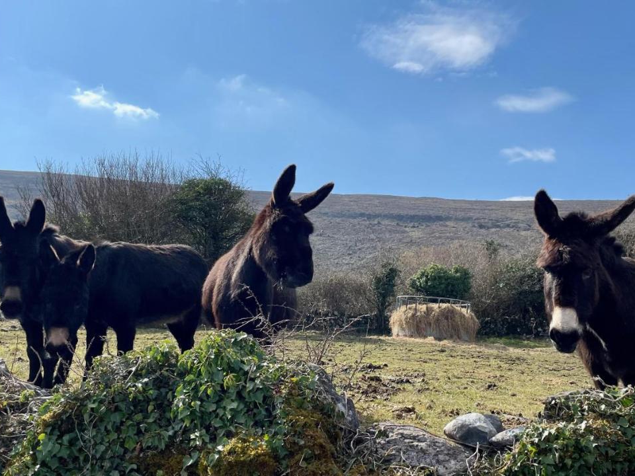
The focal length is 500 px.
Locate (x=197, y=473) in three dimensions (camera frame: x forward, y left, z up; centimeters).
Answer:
(352, 83, -164)

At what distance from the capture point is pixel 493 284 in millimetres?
24563

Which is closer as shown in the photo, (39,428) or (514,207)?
(39,428)

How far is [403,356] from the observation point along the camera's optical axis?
42.7ft

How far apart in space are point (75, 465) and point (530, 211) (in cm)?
6933

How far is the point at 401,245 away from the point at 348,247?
5.33 meters

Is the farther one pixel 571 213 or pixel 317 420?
pixel 571 213

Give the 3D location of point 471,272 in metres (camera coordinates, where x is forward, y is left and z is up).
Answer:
(25.06, -7.80, -1.76)

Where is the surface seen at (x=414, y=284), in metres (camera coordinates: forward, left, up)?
(24.20, -4.73, -2.27)

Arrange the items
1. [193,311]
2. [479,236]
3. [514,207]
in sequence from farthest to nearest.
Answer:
1. [514,207]
2. [479,236]
3. [193,311]

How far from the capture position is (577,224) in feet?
14.6

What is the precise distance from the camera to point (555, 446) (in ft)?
11.4

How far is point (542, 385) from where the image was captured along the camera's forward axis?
31.1 ft

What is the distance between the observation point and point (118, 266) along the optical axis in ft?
22.4

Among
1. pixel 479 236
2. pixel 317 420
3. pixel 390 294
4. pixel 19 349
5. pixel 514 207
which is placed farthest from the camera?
pixel 514 207

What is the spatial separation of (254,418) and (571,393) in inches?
96.8

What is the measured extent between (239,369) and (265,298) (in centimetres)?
178

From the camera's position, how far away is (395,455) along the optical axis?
12.4ft

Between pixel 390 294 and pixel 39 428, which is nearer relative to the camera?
pixel 39 428

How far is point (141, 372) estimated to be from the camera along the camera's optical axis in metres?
3.99

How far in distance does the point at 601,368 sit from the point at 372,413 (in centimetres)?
237

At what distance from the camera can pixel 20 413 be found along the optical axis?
428 cm

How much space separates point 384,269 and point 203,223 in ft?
28.8
